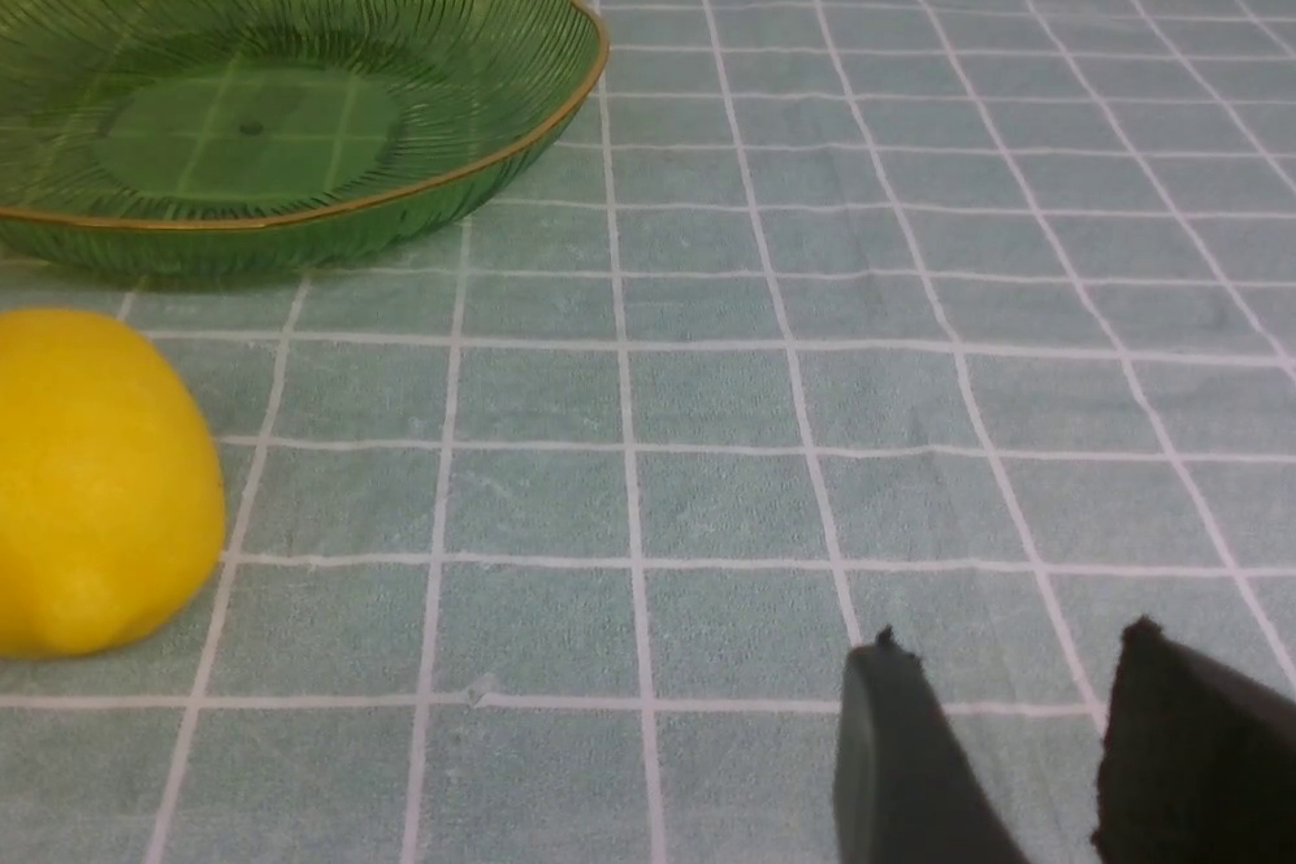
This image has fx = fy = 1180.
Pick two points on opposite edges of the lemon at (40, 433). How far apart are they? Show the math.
Actual span ≈ 7.6 cm
Endpoints: (17, 311), (82, 654)
Span in pixels = √((82 - 17)² + (654 - 311)²) = 349 px
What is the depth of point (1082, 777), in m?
0.244
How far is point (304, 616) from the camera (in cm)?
27.0
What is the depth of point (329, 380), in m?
0.331
